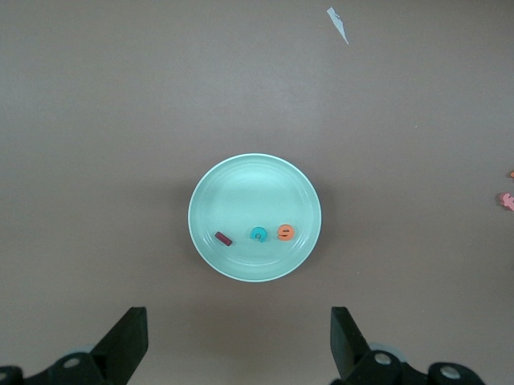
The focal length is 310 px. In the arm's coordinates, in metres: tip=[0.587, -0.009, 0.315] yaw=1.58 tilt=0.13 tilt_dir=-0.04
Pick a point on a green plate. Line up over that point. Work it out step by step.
Green plate: pixel (250, 192)
Where the gripper would land: (253, 191)
Gap right in the picture ≈ -0.004 m
Gap up in the picture ≈ -0.001 m
Picture right, in the arm's axes = (cos(yaw), sin(yaw)) = (cos(1.58), sin(1.58)) = (-0.009, 1.000)
Picture up, in the arm's axes = (-sin(yaw), cos(yaw)) = (-1.000, -0.009)
Move = gap right × picture right + gap up × picture up = -0.004 × (-0.009, 1.000) + (-0.001) × (-1.000, -0.009) = (0.001, -0.004) m
Goal = tip + move = (0.587, -0.009) + (0.001, -0.004) = (0.588, -0.013) m
Length of the move = √(0.001² + (-0.004)²) = 0.004 m
Lined up before moving (within 0.02 m)? 0.004 < 0.02, so yes
